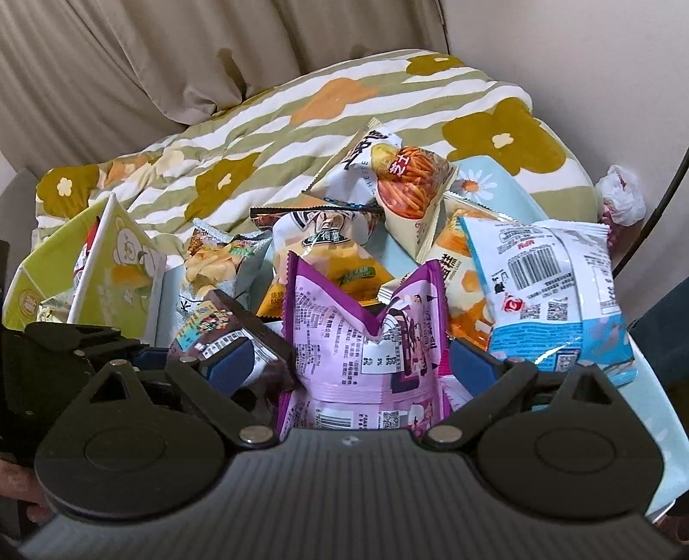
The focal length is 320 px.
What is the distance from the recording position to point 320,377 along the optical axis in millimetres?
151

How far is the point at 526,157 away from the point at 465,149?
0.13m

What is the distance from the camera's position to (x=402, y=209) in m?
0.26

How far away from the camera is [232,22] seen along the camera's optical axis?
87.1cm

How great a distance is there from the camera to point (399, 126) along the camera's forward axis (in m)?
0.70

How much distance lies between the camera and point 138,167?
0.99 metres

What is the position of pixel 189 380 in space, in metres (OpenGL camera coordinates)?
(-0.043, -0.031, -0.076)

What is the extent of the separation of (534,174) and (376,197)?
0.42m

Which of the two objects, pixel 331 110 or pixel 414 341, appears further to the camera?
pixel 331 110

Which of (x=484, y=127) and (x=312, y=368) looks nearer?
(x=312, y=368)

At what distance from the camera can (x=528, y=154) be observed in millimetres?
539

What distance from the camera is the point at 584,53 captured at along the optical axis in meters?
0.48

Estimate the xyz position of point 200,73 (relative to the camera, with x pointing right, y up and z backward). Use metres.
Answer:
(-0.590, 0.768, -0.997)

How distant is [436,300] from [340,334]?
71mm

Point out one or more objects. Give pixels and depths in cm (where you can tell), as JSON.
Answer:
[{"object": "white-and-blue bag", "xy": [556, 293], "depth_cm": 13.2}, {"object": "green box", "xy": [35, 276]}, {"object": "yellow chip bag", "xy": [332, 254], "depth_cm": 21.3}, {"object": "purple packet", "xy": [366, 345], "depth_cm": 14.9}, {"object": "pale blue tray", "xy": [655, 431]}, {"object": "orange-stick bag", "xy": [405, 181], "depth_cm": 25.7}]

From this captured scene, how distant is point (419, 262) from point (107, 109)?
4.948 ft

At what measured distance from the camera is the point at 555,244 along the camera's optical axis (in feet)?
0.46

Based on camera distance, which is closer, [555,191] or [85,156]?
[555,191]
